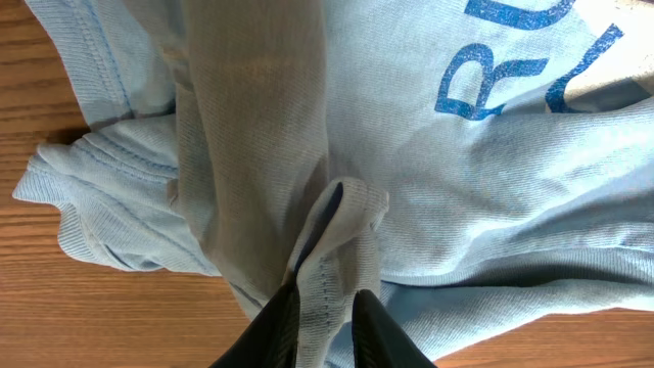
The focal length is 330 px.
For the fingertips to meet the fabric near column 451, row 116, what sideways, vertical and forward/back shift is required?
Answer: 0.049 meters right; 0.039 meters up; 0.058 meters forward
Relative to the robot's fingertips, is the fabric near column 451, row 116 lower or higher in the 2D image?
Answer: higher
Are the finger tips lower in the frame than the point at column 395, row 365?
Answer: no
